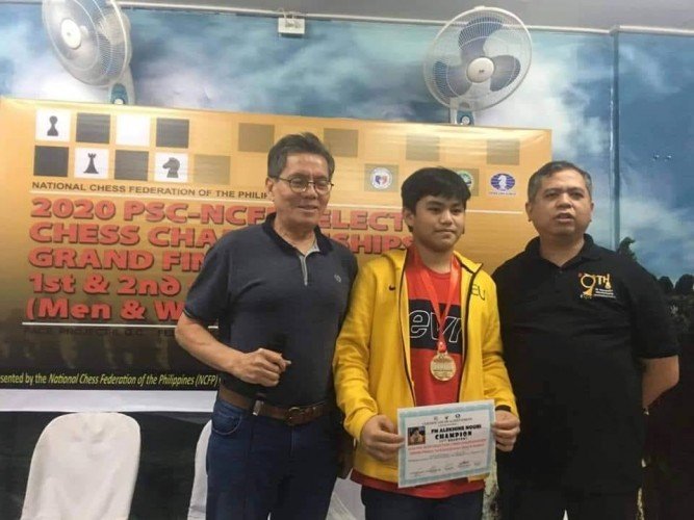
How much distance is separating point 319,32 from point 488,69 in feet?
3.25

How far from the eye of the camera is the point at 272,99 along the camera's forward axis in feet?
9.73

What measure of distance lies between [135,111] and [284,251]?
1.52 m

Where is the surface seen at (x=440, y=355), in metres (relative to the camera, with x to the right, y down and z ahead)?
(0.30, 0.30, 1.64)

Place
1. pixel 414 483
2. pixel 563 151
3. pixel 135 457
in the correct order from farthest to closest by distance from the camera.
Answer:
pixel 563 151 > pixel 135 457 > pixel 414 483

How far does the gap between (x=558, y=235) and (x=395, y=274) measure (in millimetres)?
626

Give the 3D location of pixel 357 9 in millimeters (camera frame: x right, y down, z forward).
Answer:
(60, -1449, 2994)

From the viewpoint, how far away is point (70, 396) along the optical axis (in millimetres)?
2662

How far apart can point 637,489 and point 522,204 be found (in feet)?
5.04

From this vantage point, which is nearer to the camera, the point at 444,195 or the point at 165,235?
the point at 444,195

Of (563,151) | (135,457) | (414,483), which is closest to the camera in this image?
(414,483)

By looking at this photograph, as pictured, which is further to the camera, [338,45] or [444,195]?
[338,45]

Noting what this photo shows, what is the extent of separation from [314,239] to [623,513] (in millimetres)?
1406

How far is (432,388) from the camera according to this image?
1.62 m

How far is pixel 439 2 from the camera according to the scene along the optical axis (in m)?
2.95

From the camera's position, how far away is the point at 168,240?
8.91ft

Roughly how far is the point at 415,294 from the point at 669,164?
7.68ft

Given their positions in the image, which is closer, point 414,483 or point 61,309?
point 414,483

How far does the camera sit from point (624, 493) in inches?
68.9

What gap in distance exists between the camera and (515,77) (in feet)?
9.11

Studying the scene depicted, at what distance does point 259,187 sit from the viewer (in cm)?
276

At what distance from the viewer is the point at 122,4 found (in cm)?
295

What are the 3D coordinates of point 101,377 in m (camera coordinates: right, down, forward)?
(-1.27, 0.60, 2.67)
